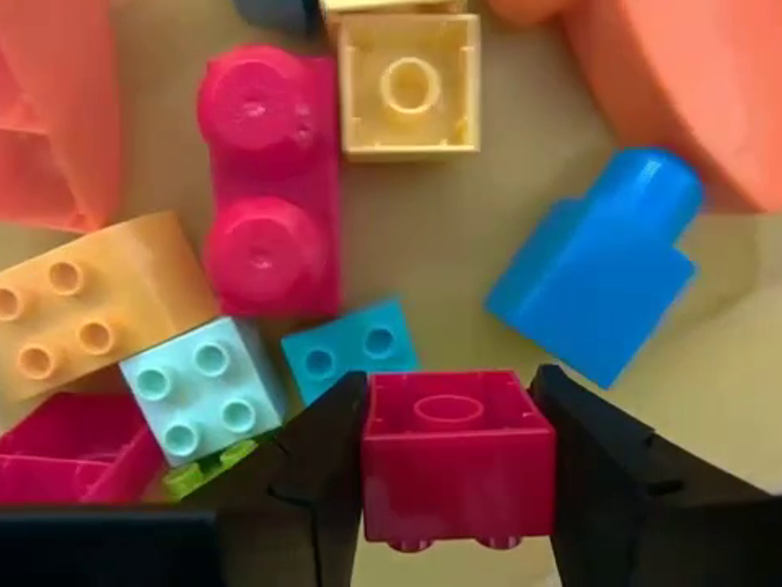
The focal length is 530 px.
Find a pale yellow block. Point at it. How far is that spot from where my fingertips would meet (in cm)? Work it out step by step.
Where the fingertips would meet: at (442, 391), depth ≈ 11.0 cm
Pale yellow block: at (409, 82), depth ≈ 12.5 cm
Forward = object depth - fingertip depth = 12.5 - 11.0 = 1.5 cm
Right of the fingertips ≈ -0.6 cm
Down from the fingertips ≈ -7.0 cm
Straight-line distance = sqrt(forward^2 + right^2 + down^2) = sqrt(1.5^2 + (-0.6)^2 + (-7.0)^2) = 7.2 cm
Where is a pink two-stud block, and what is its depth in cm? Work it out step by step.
Position in the image: (267, 180)
Opposite edges: (266, 45), (272, 316)
Apparent size = sqrt((272 - 266)^2 + (316 - 45)^2) = 271 px
Actual size ≈ 5.8 cm
Distance = focal length * actual size / apparent size = 530 * 5.8 / 271 = 11.3 cm
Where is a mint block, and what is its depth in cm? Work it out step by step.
Position in the image: (202, 385)
Opposite edges: (182, 335), (231, 446)
Apparent size = sqrt((231 - 182)^2 + (446 - 335)^2) = 121 px
Actual size ≈ 3.1 cm
Distance = focal length * actual size / apparent size = 530 * 3.1 / 121 = 13.6 cm
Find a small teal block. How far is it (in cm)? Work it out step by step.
Position in the image: (349, 346)
Opposite edges: (290, 371), (409, 331)
Apparent size = sqrt((409 - 290)^2 + (371 - 331)^2) = 126 px
Actual size ≈ 3.3 cm
Distance = focal length * actual size / apparent size = 530 * 3.3 / 126 = 13.9 cm
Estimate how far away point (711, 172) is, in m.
0.126
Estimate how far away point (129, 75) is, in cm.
14.6
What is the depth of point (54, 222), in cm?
13.1
